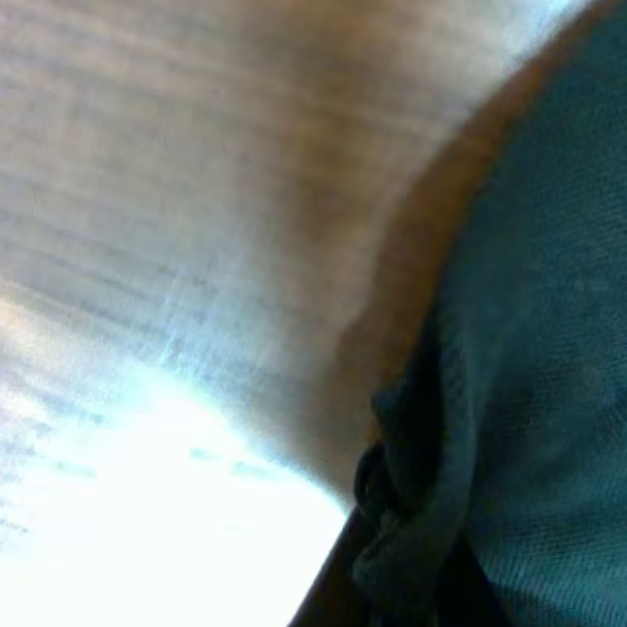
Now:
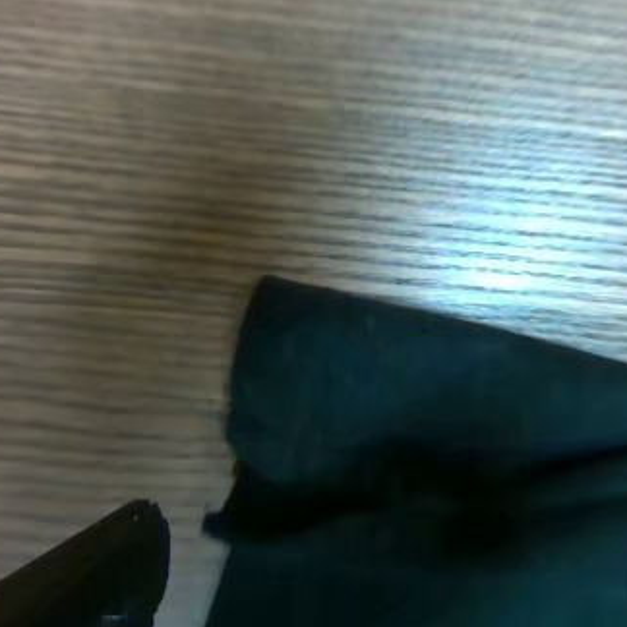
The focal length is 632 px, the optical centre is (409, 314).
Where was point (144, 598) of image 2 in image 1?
on the gripper
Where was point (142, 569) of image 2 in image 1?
on the gripper
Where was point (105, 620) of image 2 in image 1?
on the gripper
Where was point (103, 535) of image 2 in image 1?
on the gripper
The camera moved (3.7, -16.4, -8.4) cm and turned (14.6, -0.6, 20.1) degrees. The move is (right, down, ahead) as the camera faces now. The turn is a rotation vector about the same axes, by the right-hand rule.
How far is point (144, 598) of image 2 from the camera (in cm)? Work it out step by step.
Same point in image 1: it moves with the camera, so can't triangulate
Depth by eye ≈ 8.9 cm
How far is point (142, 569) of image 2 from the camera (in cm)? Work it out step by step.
Same point in image 1: it moves with the camera, so can't triangulate
Depth by eye ≈ 8.8 cm
